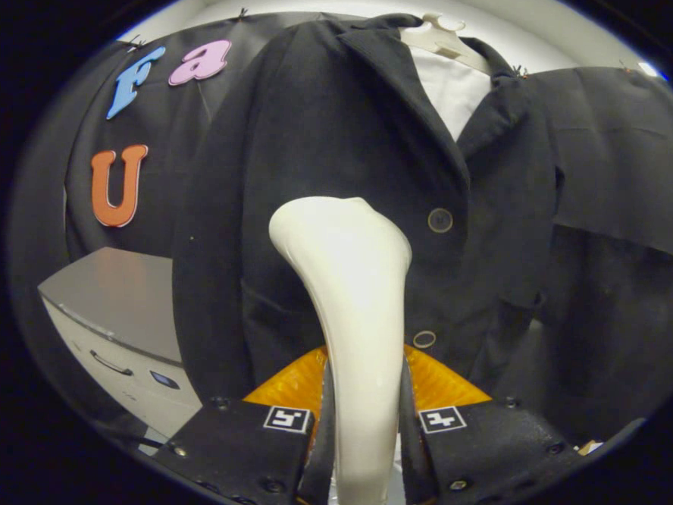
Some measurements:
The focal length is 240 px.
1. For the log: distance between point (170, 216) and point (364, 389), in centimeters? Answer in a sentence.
The direct distance between point (170, 216) and point (364, 389) works out to 71.4 cm.
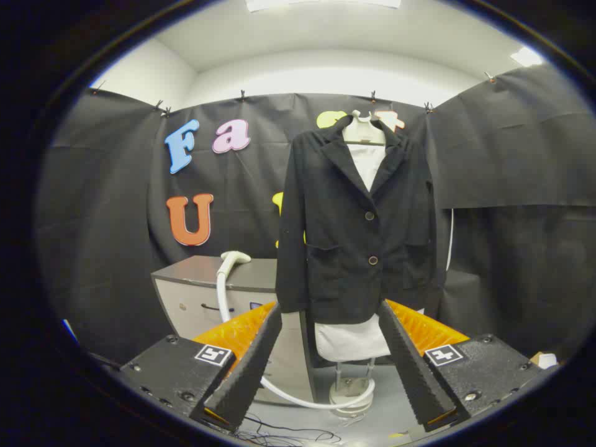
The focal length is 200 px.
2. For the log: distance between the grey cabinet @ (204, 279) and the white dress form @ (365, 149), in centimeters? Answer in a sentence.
The direct distance between the grey cabinet @ (204, 279) and the white dress form @ (365, 149) works out to 63.8 cm.
